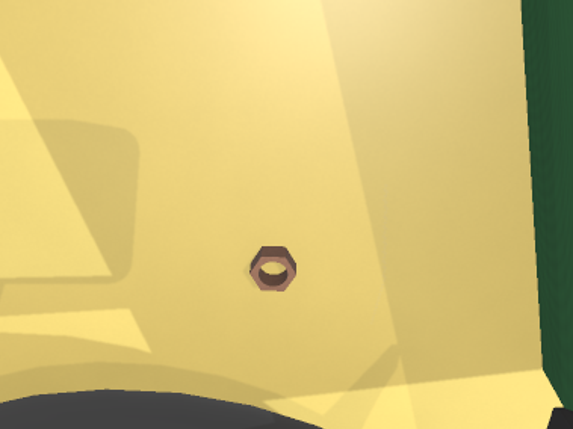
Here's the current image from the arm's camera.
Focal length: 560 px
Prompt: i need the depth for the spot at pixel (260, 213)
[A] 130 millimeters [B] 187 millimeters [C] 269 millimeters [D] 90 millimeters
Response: [A]

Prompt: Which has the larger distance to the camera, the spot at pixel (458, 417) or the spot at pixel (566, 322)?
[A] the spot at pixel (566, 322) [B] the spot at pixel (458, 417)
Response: [B]

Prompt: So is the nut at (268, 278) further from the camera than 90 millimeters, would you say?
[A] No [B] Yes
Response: [B]

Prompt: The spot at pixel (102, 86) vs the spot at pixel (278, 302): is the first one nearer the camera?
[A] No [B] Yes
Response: [B]

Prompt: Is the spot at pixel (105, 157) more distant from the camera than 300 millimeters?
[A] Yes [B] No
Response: [B]

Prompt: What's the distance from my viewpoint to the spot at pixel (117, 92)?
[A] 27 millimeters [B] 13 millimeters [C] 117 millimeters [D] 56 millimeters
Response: [C]

